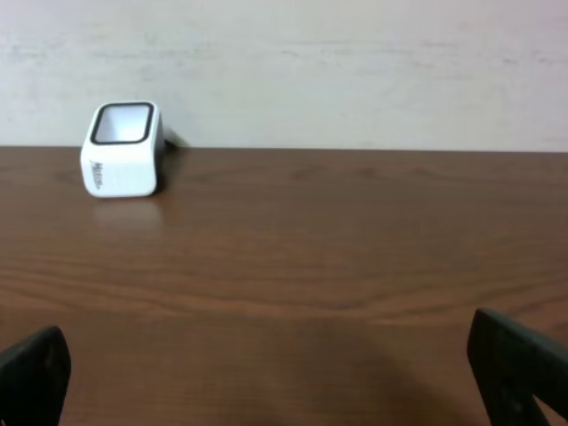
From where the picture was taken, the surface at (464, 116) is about 57 centimeters away.
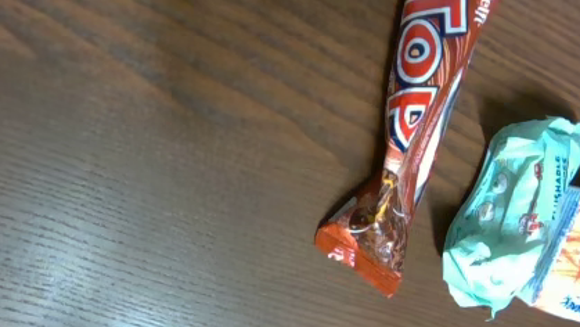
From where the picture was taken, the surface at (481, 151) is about 28 centimeters away.
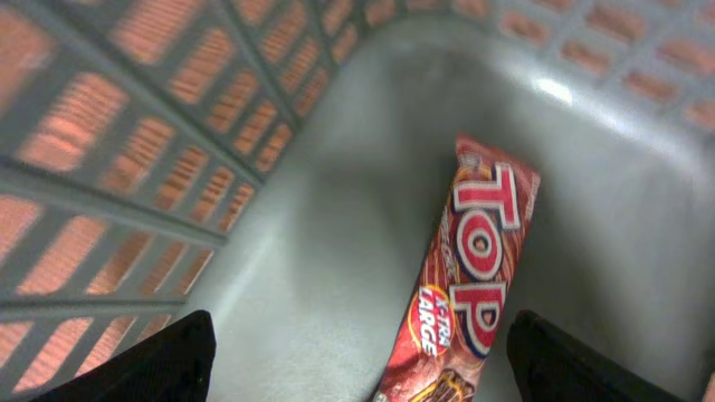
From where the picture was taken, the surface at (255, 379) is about 19 centimeters away.
